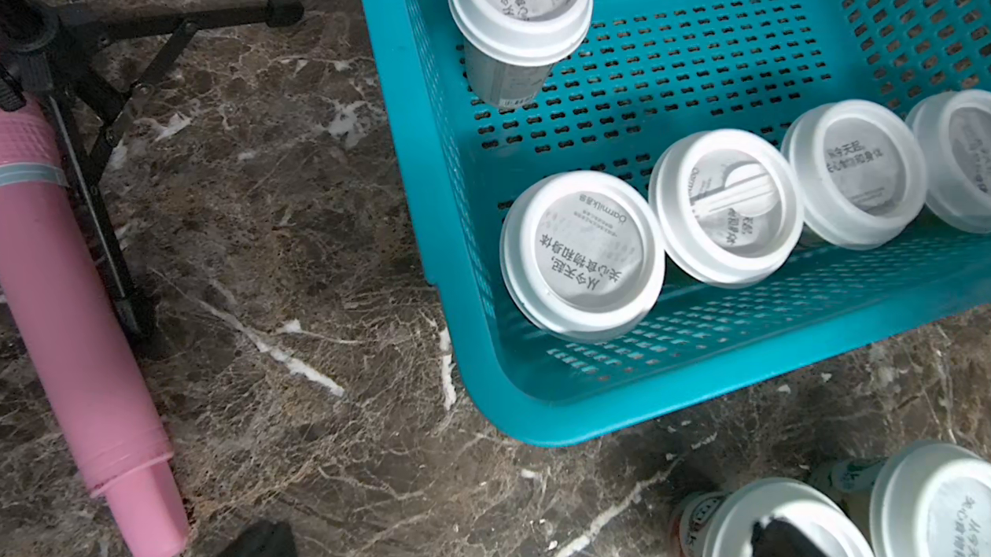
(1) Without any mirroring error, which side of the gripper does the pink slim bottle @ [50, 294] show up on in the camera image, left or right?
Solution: left
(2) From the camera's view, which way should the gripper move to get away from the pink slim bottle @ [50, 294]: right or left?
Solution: right
